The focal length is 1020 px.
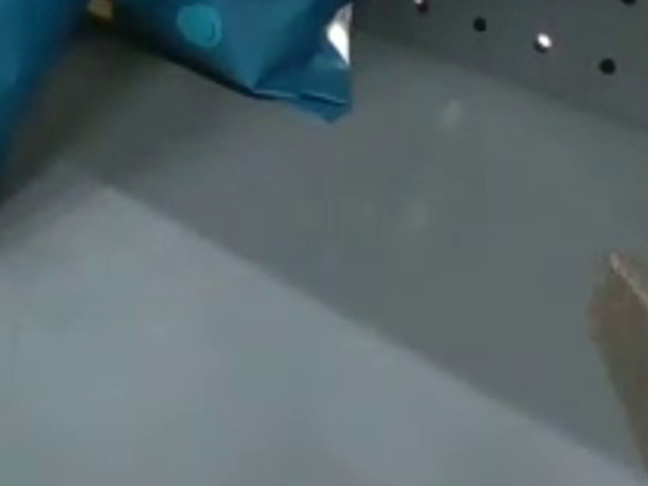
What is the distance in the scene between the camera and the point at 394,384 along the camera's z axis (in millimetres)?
242

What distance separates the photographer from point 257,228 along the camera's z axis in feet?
0.944

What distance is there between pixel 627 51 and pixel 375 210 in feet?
0.351

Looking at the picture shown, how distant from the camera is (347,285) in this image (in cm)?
27.1

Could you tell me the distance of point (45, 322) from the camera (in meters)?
0.246

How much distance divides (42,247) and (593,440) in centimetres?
14.6

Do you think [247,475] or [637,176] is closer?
[247,475]

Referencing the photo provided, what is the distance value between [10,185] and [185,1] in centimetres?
9.6

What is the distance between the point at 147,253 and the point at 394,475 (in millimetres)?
94

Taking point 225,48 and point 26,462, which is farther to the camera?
point 225,48

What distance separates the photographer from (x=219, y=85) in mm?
358

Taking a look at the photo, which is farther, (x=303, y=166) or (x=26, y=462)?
(x=303, y=166)

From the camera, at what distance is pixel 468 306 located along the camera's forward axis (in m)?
0.268

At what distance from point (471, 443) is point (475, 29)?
0.185 m

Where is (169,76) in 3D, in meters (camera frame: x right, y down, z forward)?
(-0.055, -0.058, 0.359)

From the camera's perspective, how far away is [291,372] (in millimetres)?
243

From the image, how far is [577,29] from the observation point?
13.94 inches

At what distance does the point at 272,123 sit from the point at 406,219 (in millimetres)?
65

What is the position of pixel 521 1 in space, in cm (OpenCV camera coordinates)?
(6.3, -7.9, 35.9)

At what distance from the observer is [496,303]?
0.271m

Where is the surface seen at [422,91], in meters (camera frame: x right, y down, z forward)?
(0.032, -0.051, 0.363)
